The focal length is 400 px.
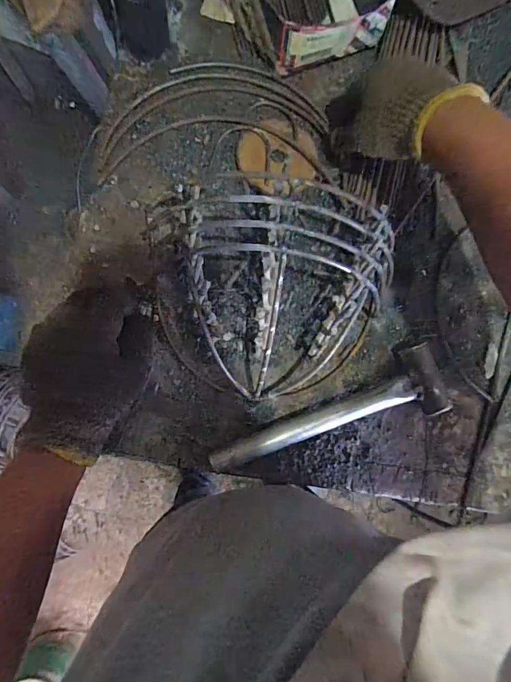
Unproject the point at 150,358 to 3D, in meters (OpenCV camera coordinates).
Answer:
(-0.102, 0.017, 0.391)

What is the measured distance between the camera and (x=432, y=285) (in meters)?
0.440

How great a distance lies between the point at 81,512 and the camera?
117.5cm

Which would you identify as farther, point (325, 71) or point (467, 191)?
point (325, 71)

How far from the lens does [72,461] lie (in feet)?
1.050

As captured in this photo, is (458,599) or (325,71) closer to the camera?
(458,599)

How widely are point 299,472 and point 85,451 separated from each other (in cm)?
19.7

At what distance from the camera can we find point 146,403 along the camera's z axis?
15.26 inches

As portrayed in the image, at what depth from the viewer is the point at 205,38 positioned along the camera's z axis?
0.457m

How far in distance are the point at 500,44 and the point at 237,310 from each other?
1.430ft

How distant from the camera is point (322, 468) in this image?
1.309 ft

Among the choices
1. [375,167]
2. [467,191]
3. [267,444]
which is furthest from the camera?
[375,167]

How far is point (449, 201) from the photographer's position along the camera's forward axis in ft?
1.448

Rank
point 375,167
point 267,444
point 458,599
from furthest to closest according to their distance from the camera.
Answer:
point 375,167
point 267,444
point 458,599

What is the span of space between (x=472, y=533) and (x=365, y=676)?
0.075 m

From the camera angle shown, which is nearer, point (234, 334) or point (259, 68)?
point (234, 334)

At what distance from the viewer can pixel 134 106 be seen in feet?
1.427

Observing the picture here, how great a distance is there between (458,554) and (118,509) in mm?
1216

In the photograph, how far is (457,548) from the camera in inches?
7.19

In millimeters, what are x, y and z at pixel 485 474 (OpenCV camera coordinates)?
(236, 137, 414)

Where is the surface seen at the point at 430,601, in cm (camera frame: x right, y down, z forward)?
(7.5, 11.1, 17.2)

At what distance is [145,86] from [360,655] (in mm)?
518

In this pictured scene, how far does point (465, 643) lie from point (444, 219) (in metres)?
0.400
